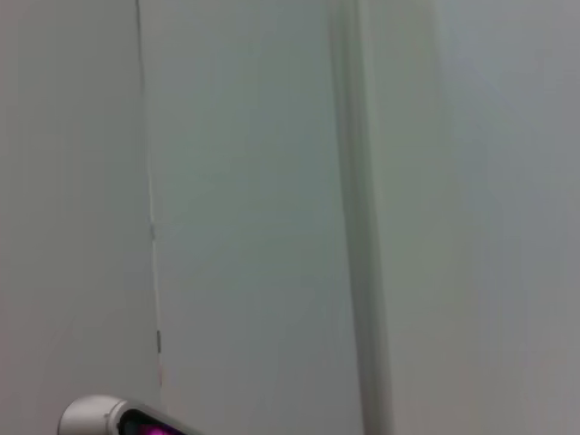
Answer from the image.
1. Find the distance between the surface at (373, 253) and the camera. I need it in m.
1.32 meters
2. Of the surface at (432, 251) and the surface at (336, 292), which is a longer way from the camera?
the surface at (336, 292)
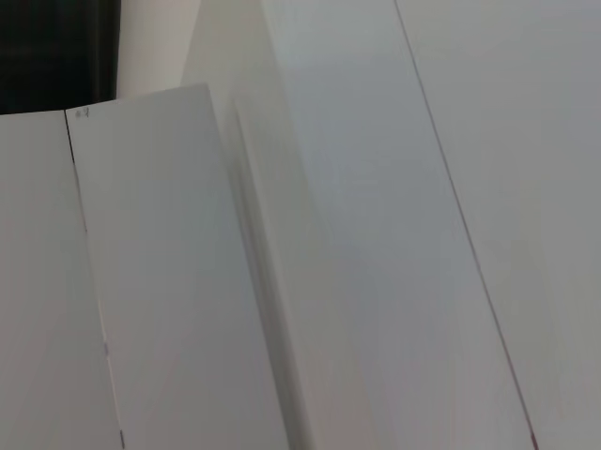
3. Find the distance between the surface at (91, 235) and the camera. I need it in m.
1.42 meters
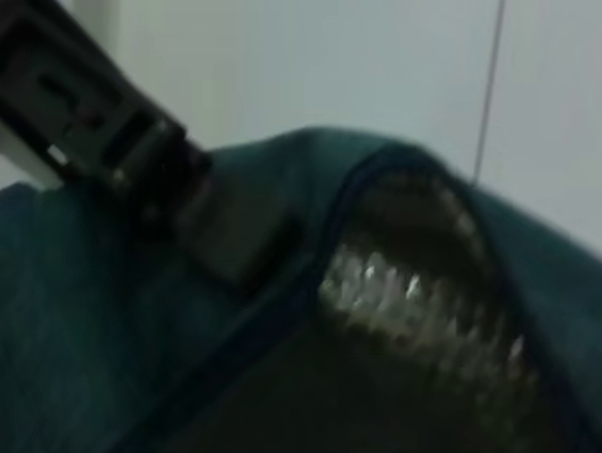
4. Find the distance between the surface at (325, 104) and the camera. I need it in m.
0.78 meters
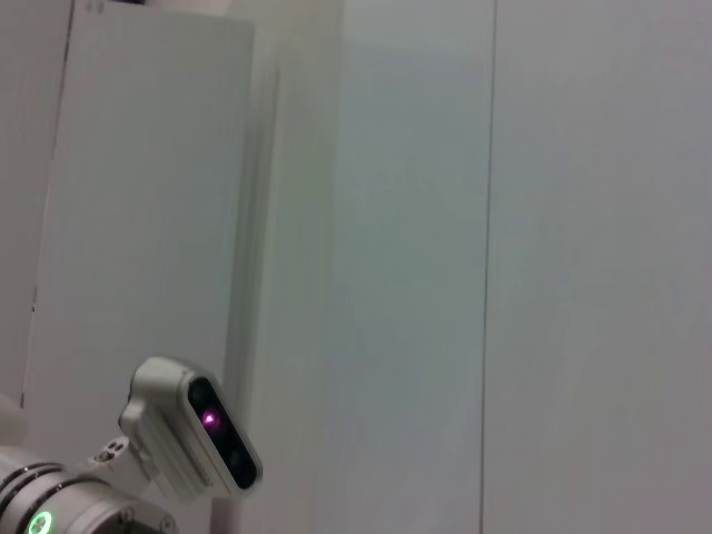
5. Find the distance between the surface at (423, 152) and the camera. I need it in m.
0.80 meters
